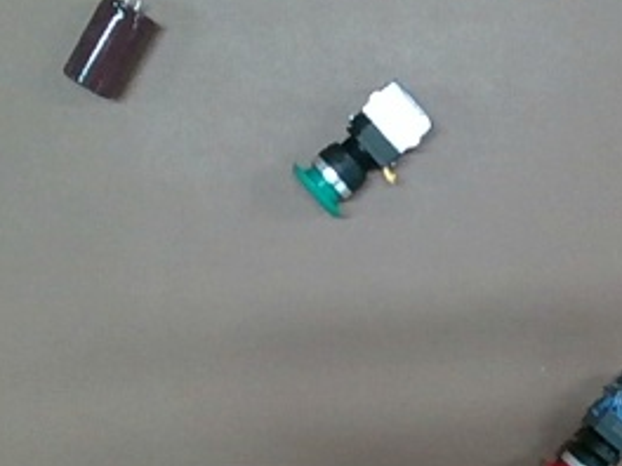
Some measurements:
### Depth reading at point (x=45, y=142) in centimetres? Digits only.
55.4

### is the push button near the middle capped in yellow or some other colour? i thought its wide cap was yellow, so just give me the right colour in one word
green

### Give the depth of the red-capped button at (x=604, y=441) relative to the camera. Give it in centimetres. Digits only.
51.5

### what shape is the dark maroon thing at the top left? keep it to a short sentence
it's shaped like a cylinder.

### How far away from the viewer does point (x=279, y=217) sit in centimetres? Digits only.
54.4

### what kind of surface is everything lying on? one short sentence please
it's all on a plain, flat, greyish-brown surface.

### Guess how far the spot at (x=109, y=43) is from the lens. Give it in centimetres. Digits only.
52.2

